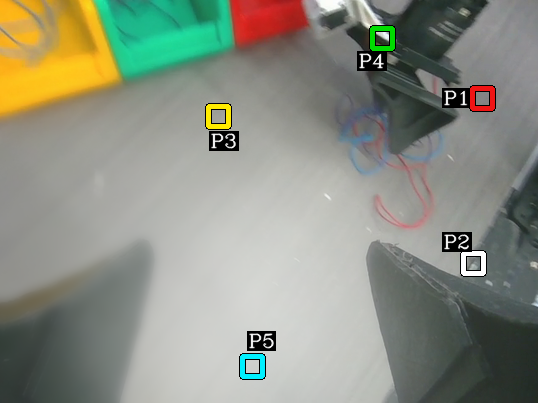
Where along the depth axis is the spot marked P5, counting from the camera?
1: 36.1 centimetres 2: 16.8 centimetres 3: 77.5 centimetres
1: 36.1 centimetres
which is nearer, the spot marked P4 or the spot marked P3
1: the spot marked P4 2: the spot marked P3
1: the spot marked P4
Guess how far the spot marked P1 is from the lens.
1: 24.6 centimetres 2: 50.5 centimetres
2: 50.5 centimetres
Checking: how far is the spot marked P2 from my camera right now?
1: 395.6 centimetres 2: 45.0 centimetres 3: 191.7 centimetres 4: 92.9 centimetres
2: 45.0 centimetres
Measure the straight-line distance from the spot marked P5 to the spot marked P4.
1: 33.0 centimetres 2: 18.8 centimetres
1: 33.0 centimetres
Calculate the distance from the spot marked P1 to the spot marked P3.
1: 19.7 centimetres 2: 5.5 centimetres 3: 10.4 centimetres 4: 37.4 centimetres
4: 37.4 centimetres
